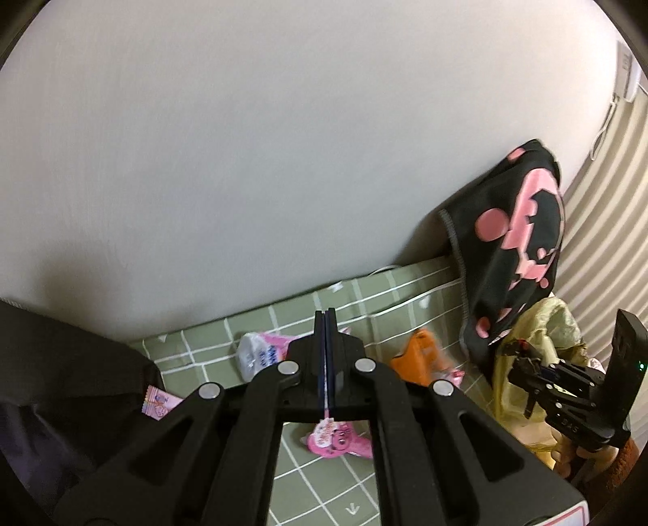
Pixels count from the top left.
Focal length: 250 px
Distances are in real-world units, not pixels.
Question: Kindly provide the distance between the spot at pixel x=349, y=108 and the spot at pixel x=190, y=82.
Answer: My estimate is 9.0 centimetres.

Question: Which one's further back, the spot at pixel x=370, y=158 or the spot at pixel x=219, y=294?
Answer: I think the spot at pixel x=219, y=294.

Question: what depth is the spot at pixel x=320, y=399 at
Answer: Somewhere near 7.5 centimetres.

Question: Tell me how far it is between the spot at pixel x=370, y=158 and the spot at pixel x=403, y=364.
Answer: 17.8 centimetres or so.

Question: Does the spot at pixel x=190, y=82 appear closer to the camera than the spot at pixel x=403, y=364 in this picture? (yes/no)
Answer: Yes

